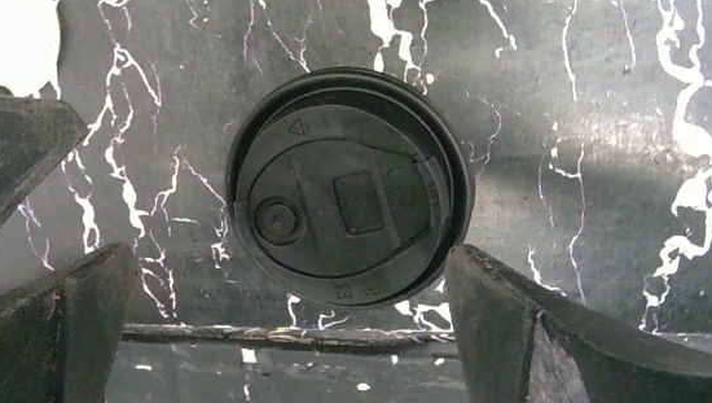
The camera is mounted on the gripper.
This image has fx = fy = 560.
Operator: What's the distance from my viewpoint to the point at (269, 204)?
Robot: about 192 mm
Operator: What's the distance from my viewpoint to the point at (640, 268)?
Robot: about 305 mm
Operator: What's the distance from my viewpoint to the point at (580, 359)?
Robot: about 81 mm
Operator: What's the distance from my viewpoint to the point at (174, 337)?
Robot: about 364 mm
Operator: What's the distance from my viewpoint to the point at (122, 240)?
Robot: about 345 mm
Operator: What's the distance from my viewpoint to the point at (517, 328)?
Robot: about 104 mm
